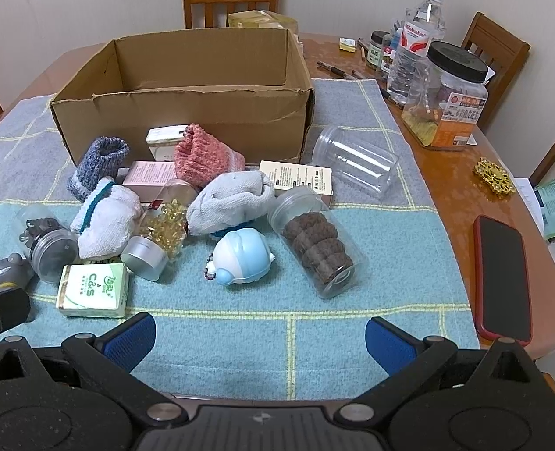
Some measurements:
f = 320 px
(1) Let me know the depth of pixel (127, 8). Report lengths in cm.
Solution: 106.6 cm
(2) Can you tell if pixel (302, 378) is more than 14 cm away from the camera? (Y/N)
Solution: Y
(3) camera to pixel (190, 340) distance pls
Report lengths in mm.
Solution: 248 mm
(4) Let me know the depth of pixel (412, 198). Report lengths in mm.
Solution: 370 mm
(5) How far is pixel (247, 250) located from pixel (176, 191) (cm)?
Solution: 10.2 cm
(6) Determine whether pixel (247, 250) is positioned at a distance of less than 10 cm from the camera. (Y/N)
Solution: N
